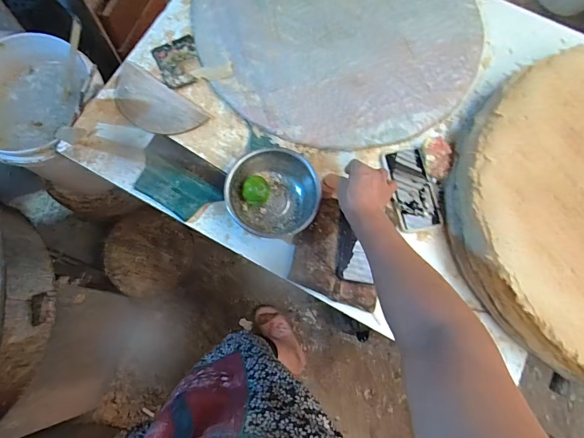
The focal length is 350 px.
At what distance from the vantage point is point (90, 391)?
106.9 cm

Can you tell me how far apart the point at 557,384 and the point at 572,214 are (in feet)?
0.987

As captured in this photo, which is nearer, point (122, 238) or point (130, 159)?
point (130, 159)

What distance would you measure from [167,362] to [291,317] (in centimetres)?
47.0

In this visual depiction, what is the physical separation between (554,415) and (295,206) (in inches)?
51.56

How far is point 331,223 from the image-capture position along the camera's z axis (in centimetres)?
67.1

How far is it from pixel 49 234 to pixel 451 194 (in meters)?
1.352

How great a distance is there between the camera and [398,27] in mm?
786

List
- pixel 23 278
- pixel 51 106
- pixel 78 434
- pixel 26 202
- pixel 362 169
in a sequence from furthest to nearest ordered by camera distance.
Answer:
pixel 26 202 → pixel 78 434 → pixel 51 106 → pixel 23 278 → pixel 362 169

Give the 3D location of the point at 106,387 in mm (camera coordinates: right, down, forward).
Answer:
(-638, 580, 1156)

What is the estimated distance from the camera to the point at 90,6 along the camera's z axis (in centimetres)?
99.9

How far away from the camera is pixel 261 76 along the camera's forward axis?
724 millimetres

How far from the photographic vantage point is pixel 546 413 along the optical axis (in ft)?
4.316

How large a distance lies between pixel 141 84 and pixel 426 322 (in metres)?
0.655

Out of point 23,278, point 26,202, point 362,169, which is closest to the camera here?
point 362,169

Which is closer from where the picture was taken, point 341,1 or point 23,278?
point 23,278

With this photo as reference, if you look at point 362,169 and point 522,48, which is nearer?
point 362,169

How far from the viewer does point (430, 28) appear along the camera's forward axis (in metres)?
0.789

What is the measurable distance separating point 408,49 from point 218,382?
30.02 inches

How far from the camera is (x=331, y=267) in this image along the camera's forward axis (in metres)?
0.647

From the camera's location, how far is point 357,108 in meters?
0.730

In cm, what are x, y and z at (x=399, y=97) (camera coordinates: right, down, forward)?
(21.6, -24.8, 74.8)

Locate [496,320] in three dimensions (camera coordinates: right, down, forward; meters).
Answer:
(0.358, 0.180, 0.661)
